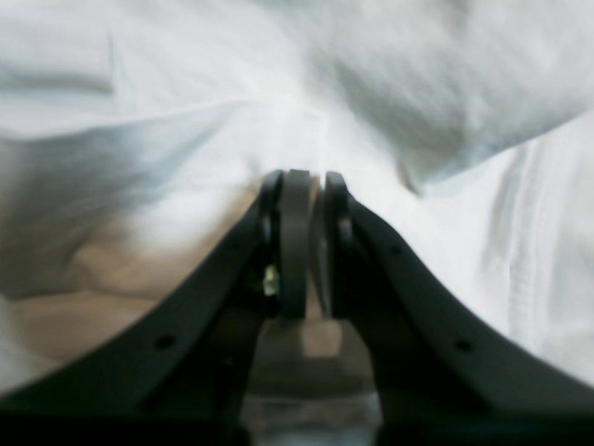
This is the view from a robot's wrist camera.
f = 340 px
> Based on this photo, what's the distance between point column 78, row 57 and point column 223, row 155 in centimeters? Round it.
5
> How much distance separates the camera from point column 500, row 282 in centimeters? Round it.
12
> Report the depth value at point column 78, row 57. [centimeters] Round it.
11
